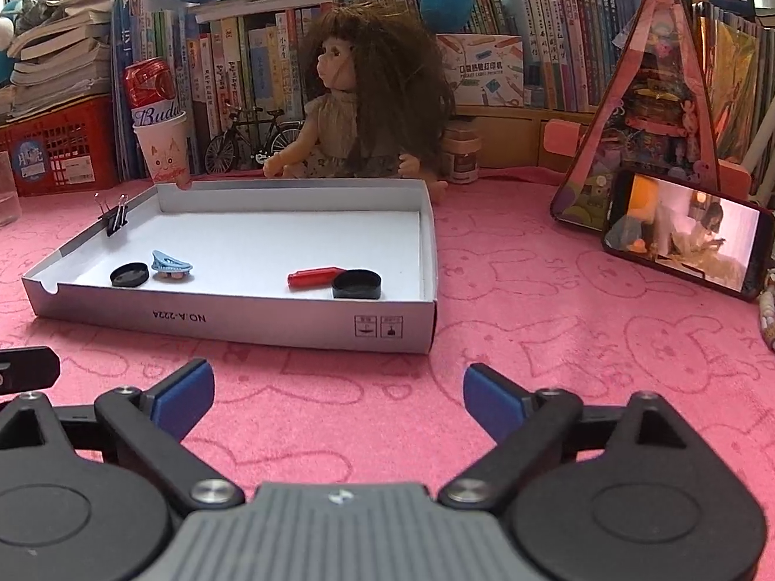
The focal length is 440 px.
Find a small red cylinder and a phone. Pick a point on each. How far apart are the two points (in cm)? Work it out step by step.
Small red cylinder: at (311, 278), depth ≈ 31.3 cm
Phone: at (689, 239), depth ≈ 28.9 cm
Gap in the image plane ≈ 32.2 cm
Depth gap = 31.3 - 28.9 = 2.4 cm
Total distance = √(gap in the image plane² + depth gap²) = √(32.2² + 2.4²) = 32.3 cm
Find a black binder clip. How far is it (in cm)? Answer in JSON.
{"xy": [114, 219], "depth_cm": 38.8}
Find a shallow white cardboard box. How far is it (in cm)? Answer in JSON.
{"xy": [231, 323], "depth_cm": 25.1}
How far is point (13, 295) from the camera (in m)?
0.320
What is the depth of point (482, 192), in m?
0.494
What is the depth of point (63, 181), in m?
0.628
